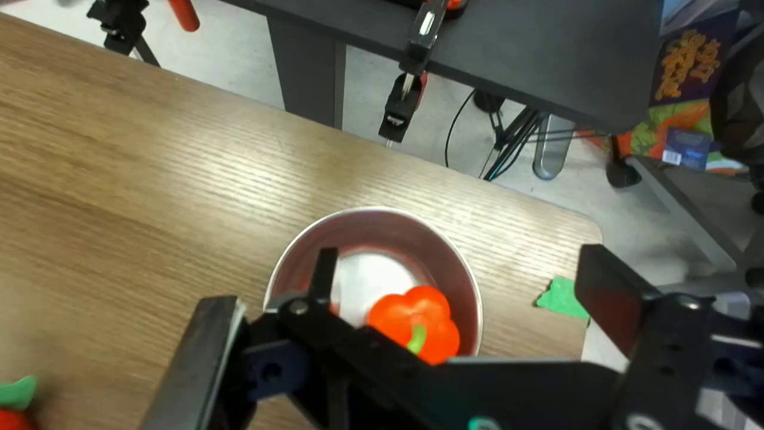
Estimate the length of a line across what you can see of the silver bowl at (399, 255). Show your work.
True size ≈ 12.5 cm
Edges: (286, 249), (479, 294)
Apparent size = √((479 - 286)² + (294 - 249)²) = 198 px
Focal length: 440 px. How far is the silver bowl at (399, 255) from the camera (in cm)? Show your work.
Depth = focal length × true size / apparent size = 440 × 12.5 / 198 = 27.8 cm
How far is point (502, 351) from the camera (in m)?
0.294
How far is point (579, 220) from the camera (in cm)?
32.0
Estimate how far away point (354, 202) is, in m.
0.308
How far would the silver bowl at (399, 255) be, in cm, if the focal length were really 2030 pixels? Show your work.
Depth = focal length × true size / apparent size = 2030 × 12.5 / 198 = 128.2 cm
